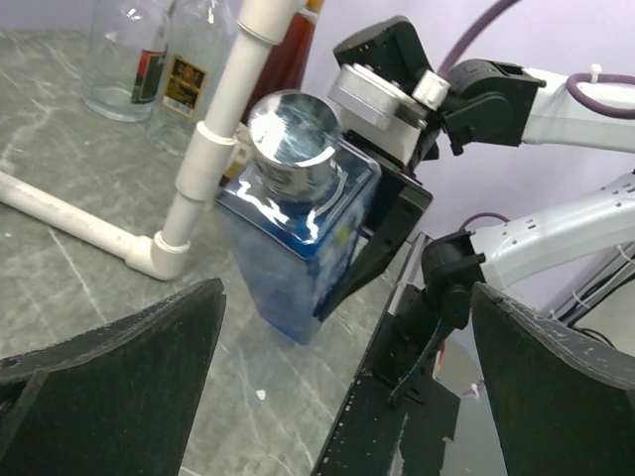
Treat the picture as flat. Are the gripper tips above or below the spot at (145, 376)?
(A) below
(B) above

(B) above

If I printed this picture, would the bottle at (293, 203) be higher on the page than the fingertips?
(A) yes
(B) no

(A) yes

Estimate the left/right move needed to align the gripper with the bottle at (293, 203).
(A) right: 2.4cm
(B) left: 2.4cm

(B) left: 2.4cm

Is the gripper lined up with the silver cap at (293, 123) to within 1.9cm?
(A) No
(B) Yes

(A) No

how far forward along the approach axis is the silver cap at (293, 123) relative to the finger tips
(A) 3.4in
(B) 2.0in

(B) 2.0in

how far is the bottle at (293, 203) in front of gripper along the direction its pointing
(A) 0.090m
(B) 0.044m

(B) 0.044m

